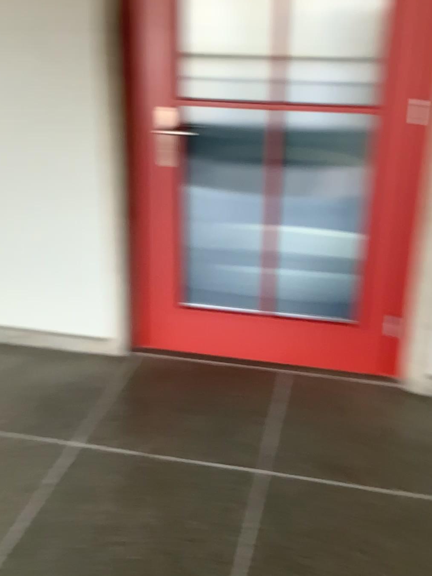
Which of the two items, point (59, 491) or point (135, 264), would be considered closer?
point (59, 491)

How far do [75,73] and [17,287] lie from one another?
39.3 inches

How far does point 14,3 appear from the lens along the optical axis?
8.59ft

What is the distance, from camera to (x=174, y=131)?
2767 millimetres

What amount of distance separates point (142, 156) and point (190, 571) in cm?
159

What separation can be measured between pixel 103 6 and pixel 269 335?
147 centimetres

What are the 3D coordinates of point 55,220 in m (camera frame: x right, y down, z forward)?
(-0.68, -0.29, 2.93)

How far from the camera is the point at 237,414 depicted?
2635 mm

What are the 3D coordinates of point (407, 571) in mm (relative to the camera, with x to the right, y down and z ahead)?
(534, 791, 1937)

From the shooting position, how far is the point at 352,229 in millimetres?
3698

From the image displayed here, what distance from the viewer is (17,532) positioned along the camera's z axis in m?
2.04

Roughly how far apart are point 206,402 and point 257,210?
58.5 inches

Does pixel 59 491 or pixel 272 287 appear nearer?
pixel 59 491

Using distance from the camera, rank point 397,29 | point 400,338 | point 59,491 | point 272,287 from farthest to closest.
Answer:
point 272,287 > point 400,338 > point 397,29 > point 59,491

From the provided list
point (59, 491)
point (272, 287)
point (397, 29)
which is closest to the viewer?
point (59, 491)

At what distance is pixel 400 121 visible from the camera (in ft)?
8.24

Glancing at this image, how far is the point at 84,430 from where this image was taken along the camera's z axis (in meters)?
2.52

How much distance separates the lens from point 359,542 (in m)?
2.03

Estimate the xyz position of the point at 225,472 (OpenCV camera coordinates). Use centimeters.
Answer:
(3, 61, 231)

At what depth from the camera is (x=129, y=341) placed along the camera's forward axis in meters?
3.09

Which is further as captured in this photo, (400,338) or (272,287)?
(272,287)

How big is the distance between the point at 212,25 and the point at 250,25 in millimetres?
145

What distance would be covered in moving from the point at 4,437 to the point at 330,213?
2077mm
